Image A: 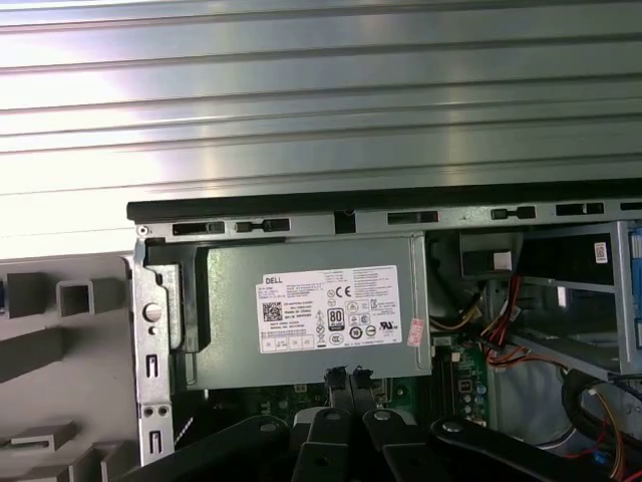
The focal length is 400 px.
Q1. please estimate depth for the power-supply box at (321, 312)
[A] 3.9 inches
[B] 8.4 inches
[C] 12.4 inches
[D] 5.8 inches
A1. B

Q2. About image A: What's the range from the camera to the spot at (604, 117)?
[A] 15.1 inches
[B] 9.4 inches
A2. A

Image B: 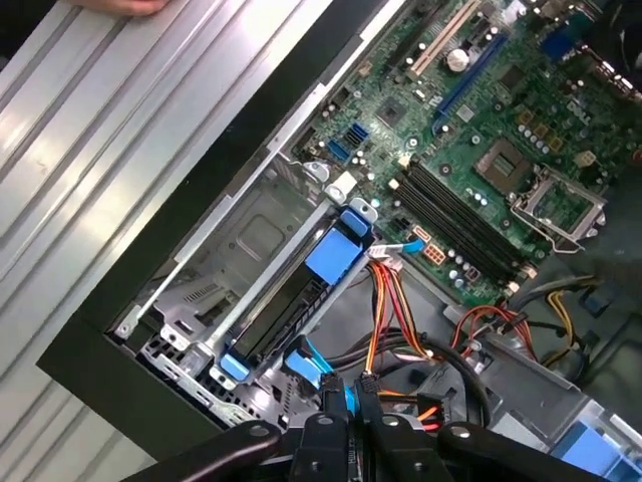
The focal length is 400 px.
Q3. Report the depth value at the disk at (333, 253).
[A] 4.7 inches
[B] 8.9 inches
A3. B

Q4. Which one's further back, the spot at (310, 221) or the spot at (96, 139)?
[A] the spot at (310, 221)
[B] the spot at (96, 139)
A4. B

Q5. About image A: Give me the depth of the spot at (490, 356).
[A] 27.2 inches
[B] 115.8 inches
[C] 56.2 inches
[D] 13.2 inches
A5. D

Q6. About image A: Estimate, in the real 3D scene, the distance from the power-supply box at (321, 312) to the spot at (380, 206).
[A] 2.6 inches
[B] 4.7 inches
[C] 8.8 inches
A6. A

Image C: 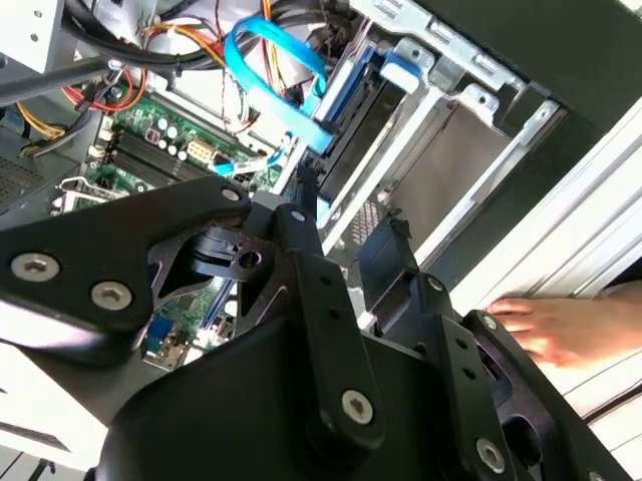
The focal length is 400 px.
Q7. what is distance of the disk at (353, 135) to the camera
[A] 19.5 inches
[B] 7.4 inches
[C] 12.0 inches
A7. B

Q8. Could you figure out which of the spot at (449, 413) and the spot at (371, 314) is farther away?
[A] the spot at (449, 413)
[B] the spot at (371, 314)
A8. B

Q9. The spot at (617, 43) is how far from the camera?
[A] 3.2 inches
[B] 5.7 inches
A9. B

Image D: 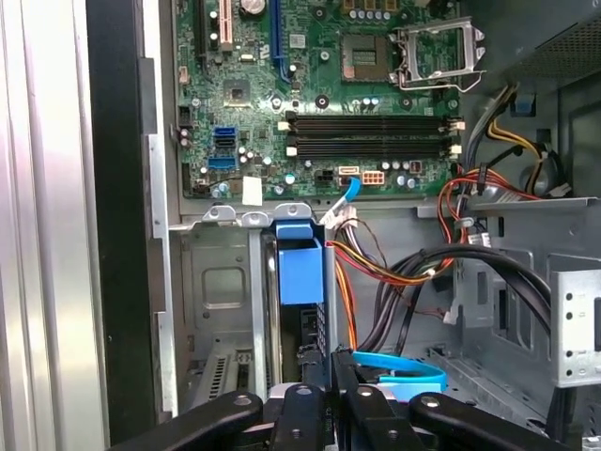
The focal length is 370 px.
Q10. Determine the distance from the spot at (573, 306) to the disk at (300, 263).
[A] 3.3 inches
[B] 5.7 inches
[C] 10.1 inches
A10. B

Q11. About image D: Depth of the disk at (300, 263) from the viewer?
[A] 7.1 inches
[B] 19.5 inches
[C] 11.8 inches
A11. A

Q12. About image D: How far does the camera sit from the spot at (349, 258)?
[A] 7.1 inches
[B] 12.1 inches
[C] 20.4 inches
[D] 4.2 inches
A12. B

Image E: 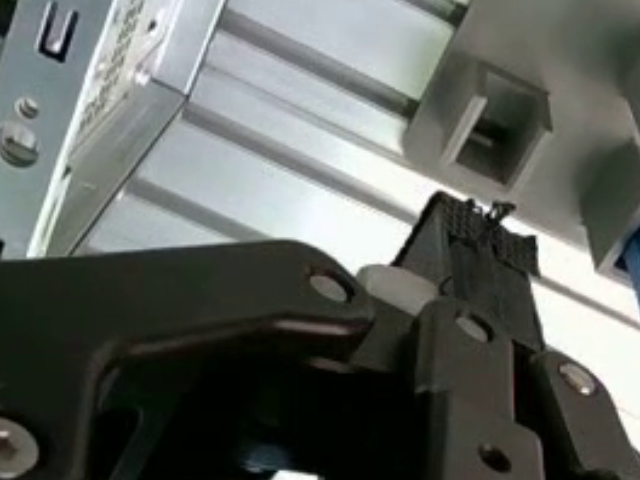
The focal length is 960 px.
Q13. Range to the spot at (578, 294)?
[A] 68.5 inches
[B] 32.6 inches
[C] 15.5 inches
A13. C

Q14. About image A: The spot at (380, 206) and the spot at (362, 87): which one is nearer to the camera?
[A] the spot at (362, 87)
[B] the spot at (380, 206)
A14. B

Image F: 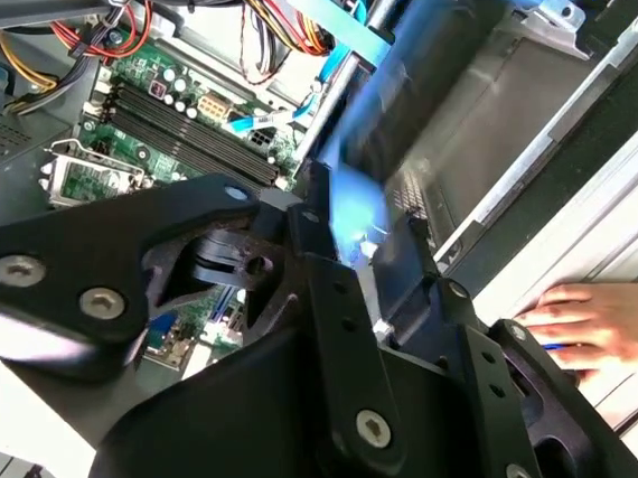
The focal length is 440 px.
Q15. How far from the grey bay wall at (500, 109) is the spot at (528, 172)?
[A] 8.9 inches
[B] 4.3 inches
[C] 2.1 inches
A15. B

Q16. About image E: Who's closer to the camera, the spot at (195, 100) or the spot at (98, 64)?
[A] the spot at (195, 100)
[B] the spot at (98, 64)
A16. B

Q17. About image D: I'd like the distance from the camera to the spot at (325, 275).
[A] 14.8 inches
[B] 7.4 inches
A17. B

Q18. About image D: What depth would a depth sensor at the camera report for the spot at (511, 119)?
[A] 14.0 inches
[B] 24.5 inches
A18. A

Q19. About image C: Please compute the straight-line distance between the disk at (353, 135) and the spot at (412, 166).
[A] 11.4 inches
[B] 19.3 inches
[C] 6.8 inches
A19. C

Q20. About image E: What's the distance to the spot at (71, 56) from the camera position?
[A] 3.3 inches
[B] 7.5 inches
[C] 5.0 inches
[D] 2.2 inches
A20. B

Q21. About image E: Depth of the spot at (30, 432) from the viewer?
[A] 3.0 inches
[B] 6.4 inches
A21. A

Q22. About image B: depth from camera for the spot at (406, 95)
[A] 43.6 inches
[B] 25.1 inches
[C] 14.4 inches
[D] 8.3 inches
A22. C

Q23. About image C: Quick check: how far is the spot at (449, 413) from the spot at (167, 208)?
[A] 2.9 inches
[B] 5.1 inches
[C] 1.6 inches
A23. A

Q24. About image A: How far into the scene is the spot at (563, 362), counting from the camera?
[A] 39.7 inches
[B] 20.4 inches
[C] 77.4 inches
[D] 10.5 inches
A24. D

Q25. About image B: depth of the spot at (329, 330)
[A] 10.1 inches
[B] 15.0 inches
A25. B

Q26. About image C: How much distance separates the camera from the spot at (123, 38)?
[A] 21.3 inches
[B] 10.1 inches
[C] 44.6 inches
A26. B

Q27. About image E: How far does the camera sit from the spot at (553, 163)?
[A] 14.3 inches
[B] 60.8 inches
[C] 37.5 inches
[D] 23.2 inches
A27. A

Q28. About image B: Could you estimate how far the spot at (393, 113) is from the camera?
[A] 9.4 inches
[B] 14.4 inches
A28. B

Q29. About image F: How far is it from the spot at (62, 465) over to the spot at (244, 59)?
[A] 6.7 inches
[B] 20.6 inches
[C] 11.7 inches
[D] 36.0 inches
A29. C

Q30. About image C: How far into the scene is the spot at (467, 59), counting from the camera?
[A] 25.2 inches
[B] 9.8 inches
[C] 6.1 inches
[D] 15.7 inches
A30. C

